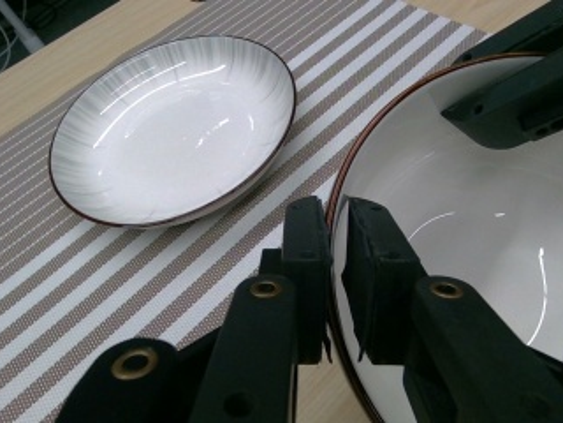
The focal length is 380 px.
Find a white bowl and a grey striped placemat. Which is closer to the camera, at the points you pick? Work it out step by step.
White bowl: at (173, 129), depth ≈ 29.8 cm
Grey striped placemat: at (53, 286), depth ≈ 24.8 cm
Comparison: 24.8 < 29.8
Closer: grey striped placemat
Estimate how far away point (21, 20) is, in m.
1.630
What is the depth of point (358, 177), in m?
0.101
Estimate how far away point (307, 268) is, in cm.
7.5
